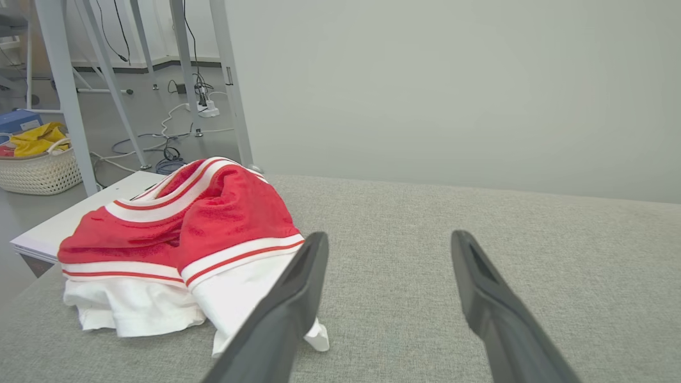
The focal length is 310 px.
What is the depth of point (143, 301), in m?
0.233
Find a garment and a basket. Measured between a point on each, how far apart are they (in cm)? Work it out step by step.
Garment: at (180, 255), depth ~ 23.2 cm
Basket: at (29, 169), depth ~ 95.6 cm
Difference across the image ~ 99.7 cm
Depth difference = 95.6 - 23.2 = 72.4 cm
Straight-line distance = sqrt(difference across the image**2 + depth difference**2) = sqrt(99.7**2 + 72.4**2) = 123.2 cm
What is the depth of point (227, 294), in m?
0.225
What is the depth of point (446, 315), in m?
0.257
